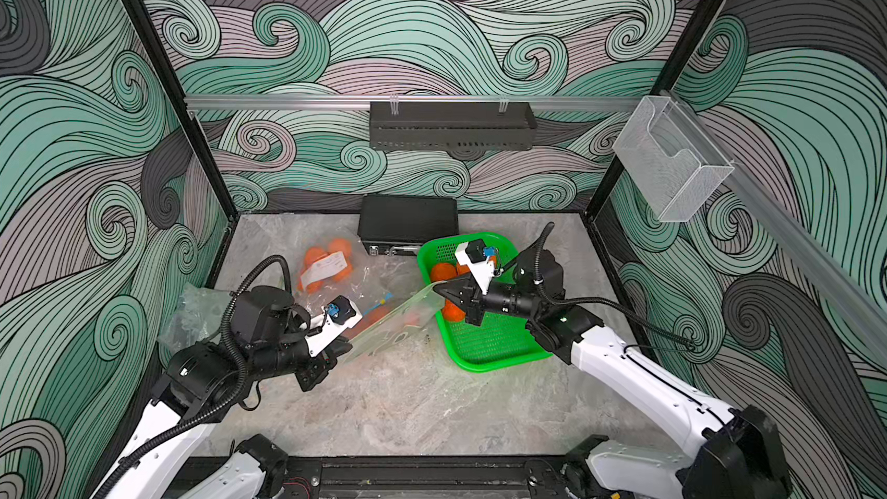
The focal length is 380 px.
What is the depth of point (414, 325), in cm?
85.0
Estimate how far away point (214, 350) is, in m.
0.479
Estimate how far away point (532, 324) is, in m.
0.606
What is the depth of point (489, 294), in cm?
65.8
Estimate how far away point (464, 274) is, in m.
0.695
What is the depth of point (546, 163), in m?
1.136
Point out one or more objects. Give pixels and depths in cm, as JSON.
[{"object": "black flat box", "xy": [380, 218], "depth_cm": 114.6}]
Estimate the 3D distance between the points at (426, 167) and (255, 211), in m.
0.582
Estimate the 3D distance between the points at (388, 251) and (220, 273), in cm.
48.8
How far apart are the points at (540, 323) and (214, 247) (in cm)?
98.8
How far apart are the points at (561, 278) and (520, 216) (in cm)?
71.1
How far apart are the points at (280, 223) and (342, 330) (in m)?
0.753
